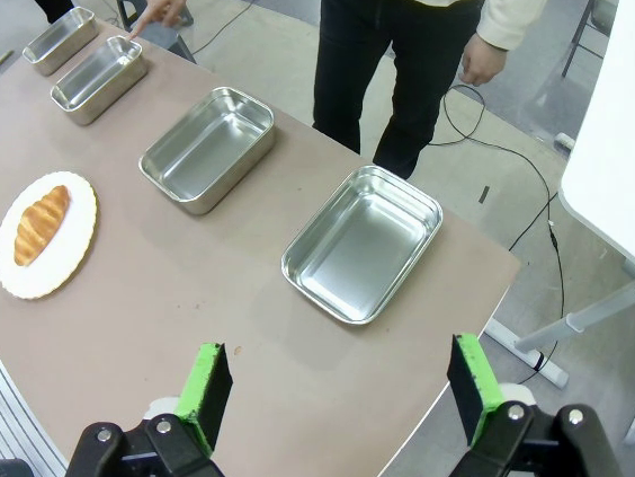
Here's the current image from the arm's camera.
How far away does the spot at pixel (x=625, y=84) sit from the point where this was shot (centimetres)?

64.0 centimetres, roughly.

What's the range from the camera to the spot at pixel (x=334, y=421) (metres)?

It's 0.432 metres away.

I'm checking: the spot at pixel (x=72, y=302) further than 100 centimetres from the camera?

nope

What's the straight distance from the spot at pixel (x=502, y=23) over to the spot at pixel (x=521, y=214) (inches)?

Estimated: 43.3 inches.

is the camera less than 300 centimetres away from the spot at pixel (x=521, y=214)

yep

